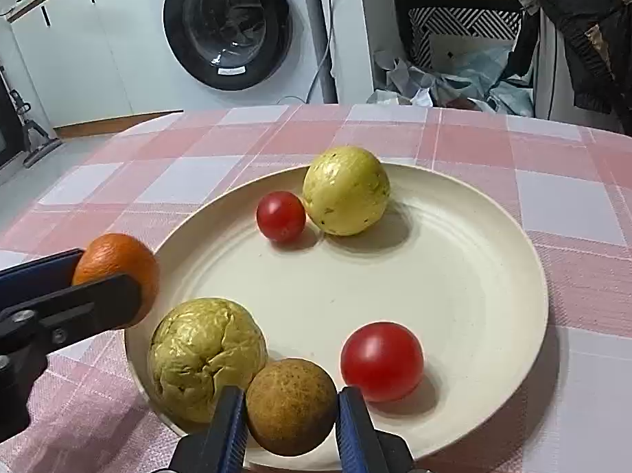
How far is it from the brownish round fruit at [290, 398] over to the cream plate at [447, 265]? Use cm.
=> 13.4
Give your best guess for how wide the brownish round fruit at [290, 398] is. Use cm.
=> 2.4
Depth to the green fruit at [347, 188], please. Use cm.
=> 20.6
